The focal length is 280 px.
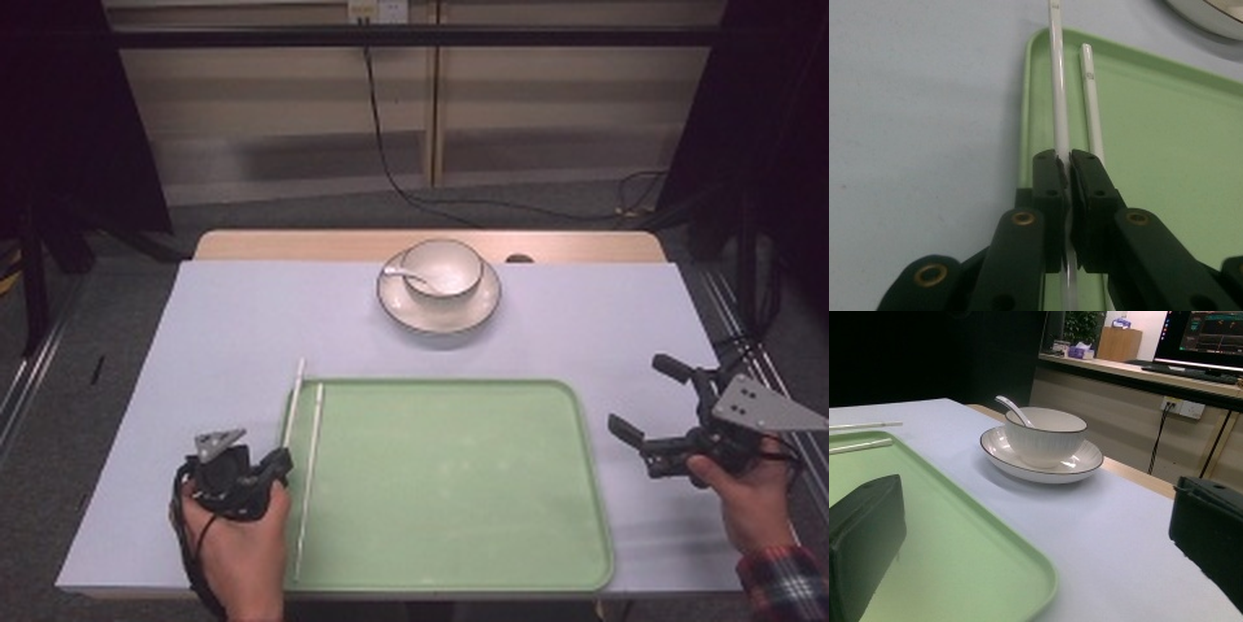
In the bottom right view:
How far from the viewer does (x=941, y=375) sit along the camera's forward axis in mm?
940

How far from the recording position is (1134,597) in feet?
0.749

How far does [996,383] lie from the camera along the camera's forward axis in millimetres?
1173

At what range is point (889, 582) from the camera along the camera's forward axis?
19.7 cm

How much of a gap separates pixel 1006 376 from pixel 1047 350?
881 millimetres

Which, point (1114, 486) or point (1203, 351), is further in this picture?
point (1203, 351)

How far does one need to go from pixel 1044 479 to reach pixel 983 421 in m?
0.285

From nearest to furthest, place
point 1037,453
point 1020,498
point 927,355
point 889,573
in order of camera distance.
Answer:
point 889,573
point 1020,498
point 1037,453
point 927,355

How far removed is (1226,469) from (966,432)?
4.192 ft

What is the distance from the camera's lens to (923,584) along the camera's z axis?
0.202m

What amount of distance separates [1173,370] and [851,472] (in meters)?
1.680

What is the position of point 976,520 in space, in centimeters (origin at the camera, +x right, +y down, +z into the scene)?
(-5.9, 5.4, 27.7)

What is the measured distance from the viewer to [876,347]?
2.479 feet

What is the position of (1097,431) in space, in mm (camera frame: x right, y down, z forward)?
(350, -205, 1655)

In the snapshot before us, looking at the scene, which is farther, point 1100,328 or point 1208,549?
point 1100,328

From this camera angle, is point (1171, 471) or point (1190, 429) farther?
point (1171, 471)

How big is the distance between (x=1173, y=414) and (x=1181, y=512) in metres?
1.458

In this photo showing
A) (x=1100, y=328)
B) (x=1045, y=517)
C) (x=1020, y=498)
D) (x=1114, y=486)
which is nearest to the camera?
(x=1045, y=517)

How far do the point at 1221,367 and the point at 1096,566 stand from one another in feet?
5.565

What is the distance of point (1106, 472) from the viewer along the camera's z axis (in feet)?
1.440

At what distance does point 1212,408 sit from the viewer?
1296 millimetres

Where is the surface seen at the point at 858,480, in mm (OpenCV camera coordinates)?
(-208, 16, 309)

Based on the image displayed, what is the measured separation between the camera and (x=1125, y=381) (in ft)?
4.854
